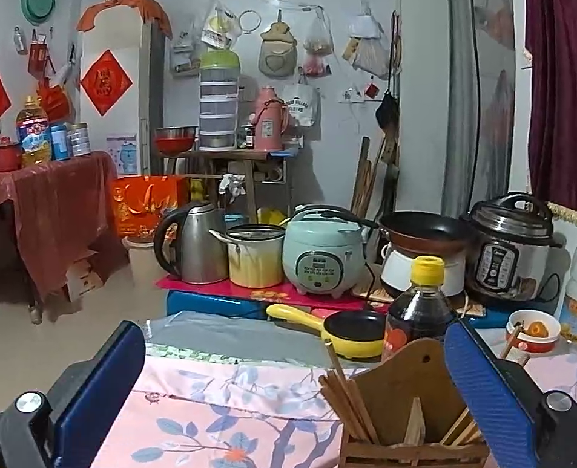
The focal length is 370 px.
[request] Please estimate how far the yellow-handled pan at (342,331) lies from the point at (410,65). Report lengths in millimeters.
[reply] Around 1846 mm, point to point.
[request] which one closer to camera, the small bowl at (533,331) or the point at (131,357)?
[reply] The closer one is the point at (131,357).
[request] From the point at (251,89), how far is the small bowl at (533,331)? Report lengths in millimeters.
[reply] Estimated: 2166 mm.
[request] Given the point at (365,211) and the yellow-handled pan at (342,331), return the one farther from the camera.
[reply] The point at (365,211) lies farther out.
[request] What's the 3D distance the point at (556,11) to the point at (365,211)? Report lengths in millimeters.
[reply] They're about 1748 mm apart.
